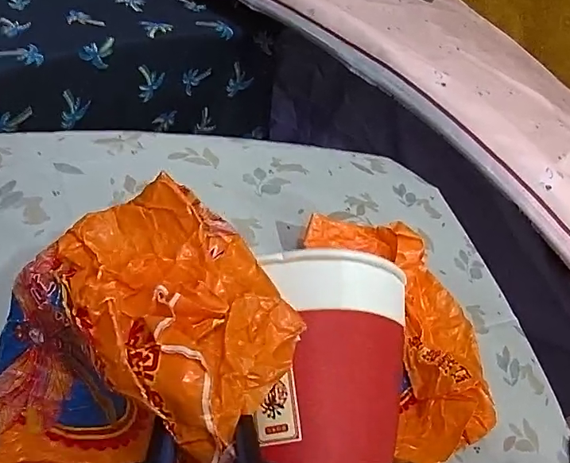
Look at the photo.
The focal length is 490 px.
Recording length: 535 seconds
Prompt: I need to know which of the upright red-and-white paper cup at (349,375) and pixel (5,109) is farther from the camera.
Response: Pixel (5,109)

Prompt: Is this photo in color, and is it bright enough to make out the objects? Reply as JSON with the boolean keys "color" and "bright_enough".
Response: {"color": true, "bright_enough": true}

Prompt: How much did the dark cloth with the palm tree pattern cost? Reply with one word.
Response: Unknown

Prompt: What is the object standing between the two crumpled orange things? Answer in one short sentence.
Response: It is a red and white paper cup.

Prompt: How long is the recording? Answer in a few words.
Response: 535 seconds

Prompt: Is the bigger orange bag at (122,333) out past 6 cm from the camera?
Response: Yes

